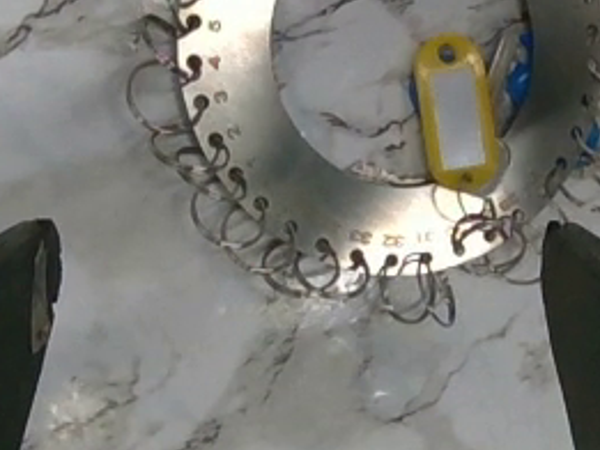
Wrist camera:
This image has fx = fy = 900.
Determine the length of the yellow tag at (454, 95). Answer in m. about 0.049 metres
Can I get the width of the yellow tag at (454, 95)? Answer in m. about 0.023 metres
